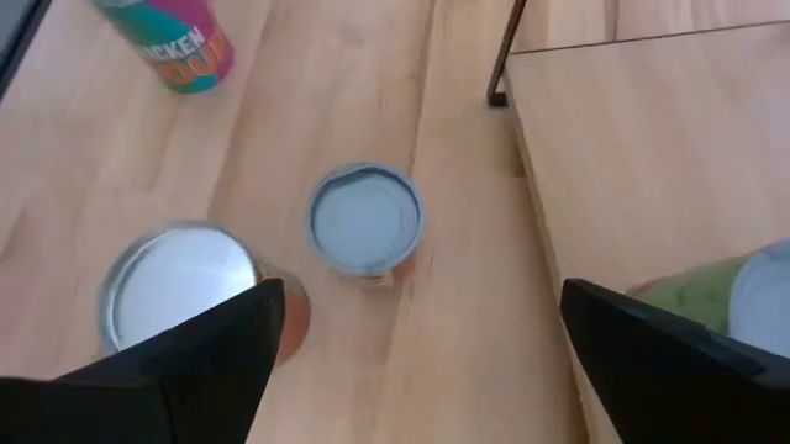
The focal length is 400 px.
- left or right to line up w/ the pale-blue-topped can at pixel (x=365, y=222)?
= left
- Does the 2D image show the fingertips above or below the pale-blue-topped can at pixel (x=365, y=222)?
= below
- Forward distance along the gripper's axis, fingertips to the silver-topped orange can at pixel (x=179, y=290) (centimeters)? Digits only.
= 5.1
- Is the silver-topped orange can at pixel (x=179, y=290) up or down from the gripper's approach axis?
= down
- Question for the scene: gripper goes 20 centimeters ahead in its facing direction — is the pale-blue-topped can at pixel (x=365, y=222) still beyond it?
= no
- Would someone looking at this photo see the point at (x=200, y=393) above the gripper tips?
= no
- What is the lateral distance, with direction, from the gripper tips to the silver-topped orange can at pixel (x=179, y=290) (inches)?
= left 3.9
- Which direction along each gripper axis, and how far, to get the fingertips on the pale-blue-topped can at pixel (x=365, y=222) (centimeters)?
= left 2.5 / down 2.1 / forward 11.3
